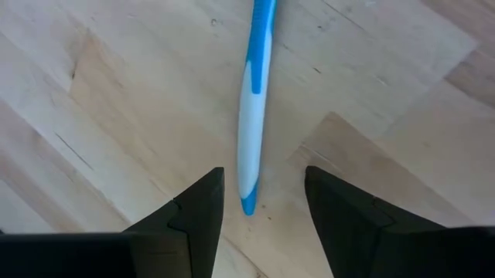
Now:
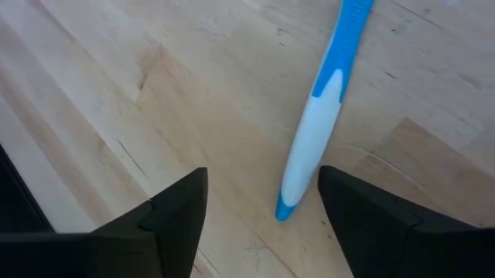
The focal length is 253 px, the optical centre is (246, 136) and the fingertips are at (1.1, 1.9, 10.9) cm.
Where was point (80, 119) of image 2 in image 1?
[7, 109]
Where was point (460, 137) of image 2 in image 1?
[374, 129]
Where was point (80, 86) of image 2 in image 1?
[1, 73]
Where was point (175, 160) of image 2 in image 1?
[121, 153]
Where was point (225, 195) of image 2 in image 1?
[174, 186]
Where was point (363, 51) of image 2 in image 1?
[293, 47]
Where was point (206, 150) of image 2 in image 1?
[149, 142]
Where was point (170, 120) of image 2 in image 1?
[109, 112]
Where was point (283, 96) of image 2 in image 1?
[220, 89]
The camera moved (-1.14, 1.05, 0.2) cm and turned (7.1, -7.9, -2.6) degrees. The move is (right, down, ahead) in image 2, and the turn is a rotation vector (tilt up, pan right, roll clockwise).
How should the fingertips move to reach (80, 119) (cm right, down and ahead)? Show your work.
In image 1: (7, 109)
Lens distortion: small
Without the rotation = (7, 109) rotated by (-7.1, 7.9, 2.6) degrees = (68, 133)
Parallax in y = 133 - 119 = 14 px
Pixels from centre = 133 - 136 = -3 px
Depth = (focal length * move down - pixels from centre * move ahead) / parallax = (253 * 1.05 - (-3) * 0.2) / 14 = (265.65 - (-0.6)) / 14 = 266.25 / 14 = 19.0 cm
Right of the camera ≈ -12.6 cm
Down from the camera ≈ -1.3 cm
Offset = (right, down, depth) - fingertips = (-12.6, -1.3, 19.0) - (1.1, 1.9, 10.9) = (-13.7, -3.2, 8.1) cm
Between the fingers? no
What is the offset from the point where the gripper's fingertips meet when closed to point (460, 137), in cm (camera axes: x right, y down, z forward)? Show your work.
In image 1: (374, 129)
Lens distortion: small
Without the rotation = (374, 129) rotated by (-7.1, 7.9, 2.6) degrees = (422, 168)
Parallax in x = 422 - 460 = -38 px
Pixels from centre = 422 - 246 = 176 px
Depth = (focal length * move right - pixels from centre * move ahead) / parallax = (253 * (-1.14) - 176 * 0.2) / (-38) = (-288.42 - 35.2) / (-38) = -323.62 / (-38) = 8.5 cm
Right of the camera = (x - centre x) * depth / focal length = (460 - 246) * 8.5 / 253 = 7.2 cm
Down from the camera = (y - centre y) * depth / focal length = (137 - 136) * 8.5 / 253 = 0.0 cm
Offset = (right, down, depth) - fingertips = (7.2, 0.0, 8.5) - (1.1, 1.9, 10.9) = (6.1, -1.9, -2.4) cm
Between the fingers? no
